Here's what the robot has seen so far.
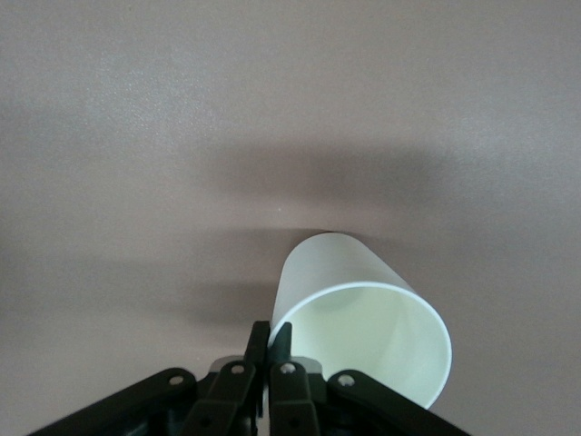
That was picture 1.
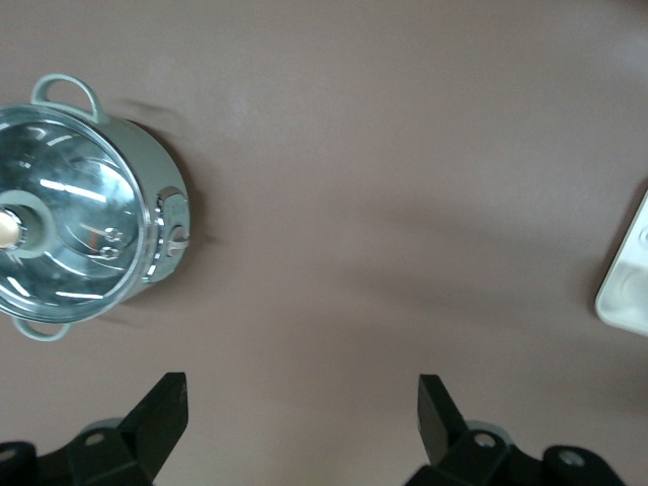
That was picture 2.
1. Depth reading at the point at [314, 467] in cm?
63.9
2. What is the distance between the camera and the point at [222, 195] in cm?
55.2
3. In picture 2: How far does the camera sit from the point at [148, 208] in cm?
42.8
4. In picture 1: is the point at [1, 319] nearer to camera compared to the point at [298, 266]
nope
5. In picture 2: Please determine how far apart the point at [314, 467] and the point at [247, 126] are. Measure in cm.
54.3
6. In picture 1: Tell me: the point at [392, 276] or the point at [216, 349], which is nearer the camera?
point at [392, 276]
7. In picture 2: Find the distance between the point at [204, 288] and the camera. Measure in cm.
58.0
